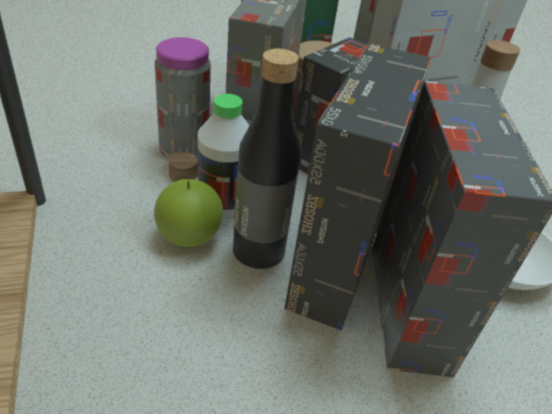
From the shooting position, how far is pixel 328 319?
50.8cm

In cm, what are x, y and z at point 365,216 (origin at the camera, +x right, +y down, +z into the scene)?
(7.1, 0.8, 41.8)

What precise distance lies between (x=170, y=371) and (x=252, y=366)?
0.074 m

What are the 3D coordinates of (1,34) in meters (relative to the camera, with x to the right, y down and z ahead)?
(-0.257, -0.162, 0.469)

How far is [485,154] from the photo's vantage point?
383mm

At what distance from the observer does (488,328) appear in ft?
1.754

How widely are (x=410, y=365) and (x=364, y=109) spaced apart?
9.32 inches

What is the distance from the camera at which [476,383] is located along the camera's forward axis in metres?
0.484

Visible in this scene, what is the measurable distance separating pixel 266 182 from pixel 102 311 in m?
0.205

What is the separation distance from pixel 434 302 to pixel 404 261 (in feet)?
0.185

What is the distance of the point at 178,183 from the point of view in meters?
0.552

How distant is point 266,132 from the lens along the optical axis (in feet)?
1.515

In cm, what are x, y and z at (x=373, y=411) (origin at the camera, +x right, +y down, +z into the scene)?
(8.4, 17.6, 45.1)

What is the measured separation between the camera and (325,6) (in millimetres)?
786

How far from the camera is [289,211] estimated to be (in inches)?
20.74

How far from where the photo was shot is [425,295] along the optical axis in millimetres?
414
